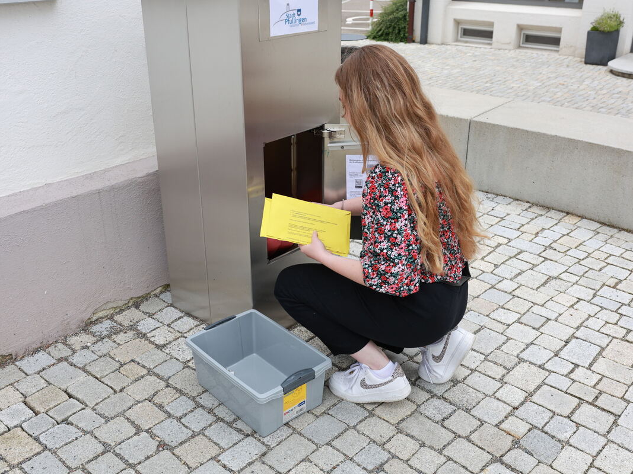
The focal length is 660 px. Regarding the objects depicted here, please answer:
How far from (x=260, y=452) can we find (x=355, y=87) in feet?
5.08

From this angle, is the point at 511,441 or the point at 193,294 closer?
the point at 511,441

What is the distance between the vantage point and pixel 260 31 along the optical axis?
2854 mm

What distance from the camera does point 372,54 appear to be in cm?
256

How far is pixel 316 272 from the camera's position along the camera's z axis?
2988 millimetres

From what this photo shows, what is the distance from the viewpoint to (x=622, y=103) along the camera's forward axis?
7.94m

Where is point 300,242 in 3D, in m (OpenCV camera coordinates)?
(-0.07, 0.02, 2.90)

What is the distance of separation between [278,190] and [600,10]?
8.72 metres

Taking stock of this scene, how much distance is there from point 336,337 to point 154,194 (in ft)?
4.80

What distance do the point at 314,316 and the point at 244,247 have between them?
1.69 ft

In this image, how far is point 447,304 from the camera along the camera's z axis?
2.82 meters

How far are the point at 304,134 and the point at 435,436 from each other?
1681 millimetres

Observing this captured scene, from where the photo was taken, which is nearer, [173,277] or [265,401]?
[265,401]

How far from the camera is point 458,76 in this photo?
9474 millimetres

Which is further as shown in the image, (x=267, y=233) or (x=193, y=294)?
(x=193, y=294)

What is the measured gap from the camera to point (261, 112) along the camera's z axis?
3.00m

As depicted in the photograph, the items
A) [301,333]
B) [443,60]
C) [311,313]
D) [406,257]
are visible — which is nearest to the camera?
[406,257]

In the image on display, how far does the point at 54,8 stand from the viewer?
10.6 feet

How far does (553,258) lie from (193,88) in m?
2.67

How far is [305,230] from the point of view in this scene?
291 cm

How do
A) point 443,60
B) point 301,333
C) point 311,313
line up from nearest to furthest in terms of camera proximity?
point 311,313 → point 301,333 → point 443,60

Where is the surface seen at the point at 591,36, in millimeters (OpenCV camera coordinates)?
(4182, -3058, 10002)

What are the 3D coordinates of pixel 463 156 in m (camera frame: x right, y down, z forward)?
(1.23, -0.68, 5.48)
